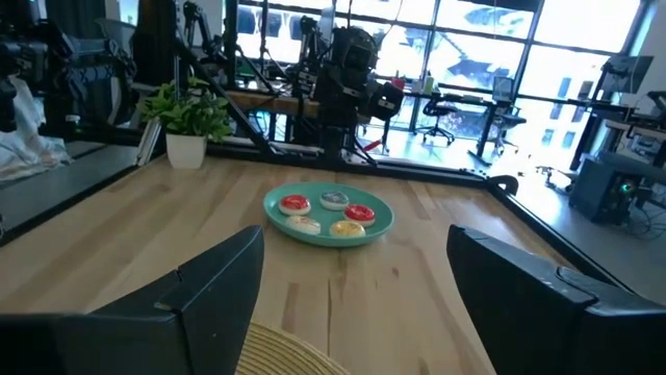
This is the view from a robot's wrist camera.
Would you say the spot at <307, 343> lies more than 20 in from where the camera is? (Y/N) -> N
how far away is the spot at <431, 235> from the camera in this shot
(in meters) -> 0.52 m
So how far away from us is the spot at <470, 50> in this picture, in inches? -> 174 in
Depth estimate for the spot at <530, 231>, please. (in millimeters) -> 585 mm
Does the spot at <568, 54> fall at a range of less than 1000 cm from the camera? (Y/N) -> Y
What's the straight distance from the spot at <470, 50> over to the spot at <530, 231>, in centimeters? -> 450 cm
